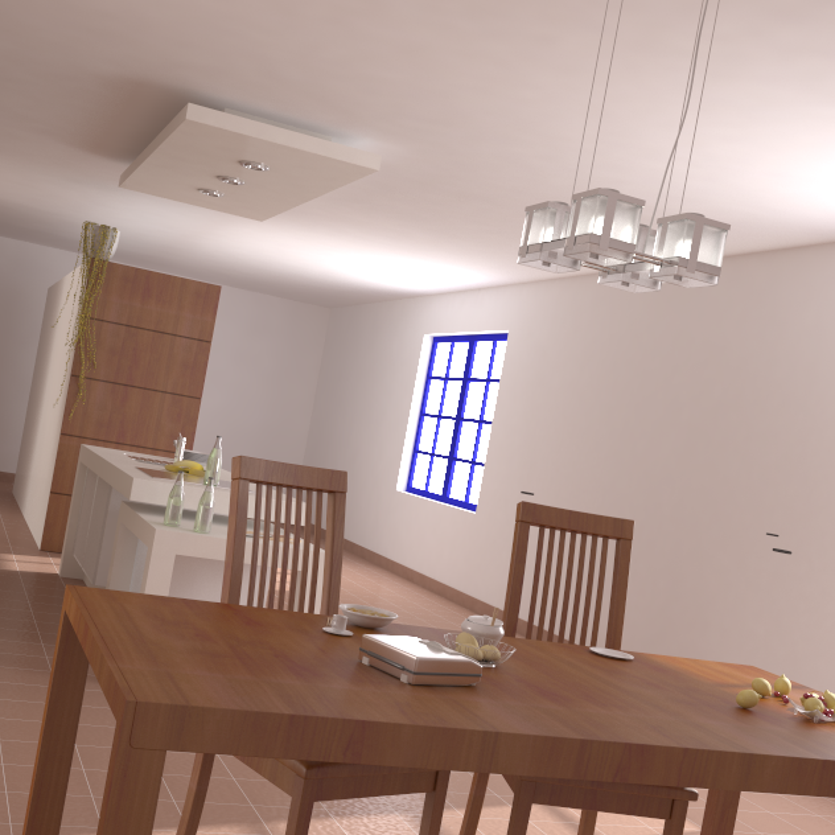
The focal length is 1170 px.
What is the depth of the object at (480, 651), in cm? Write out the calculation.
Edge pixels: (443, 640), (510, 657)
Physical size ≈ 14.4 cm
Size in pixels = √((510 − 443)² + (657 − 640)²) = 69 px
Distance = focal length × physical size / size in pixels = 1170 × 14.4 / 69 = 244.2 cm
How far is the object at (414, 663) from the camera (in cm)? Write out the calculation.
Edge pixels: (360, 650), (482, 670)
Physical size ≈ 23.3 cm
Size in pixels = √((482 − 360)² + (670 − 650)²) = 124 px
Distance = focal length × physical size / size in pixels = 1170 × 23.3 / 124 = 219.8 cm
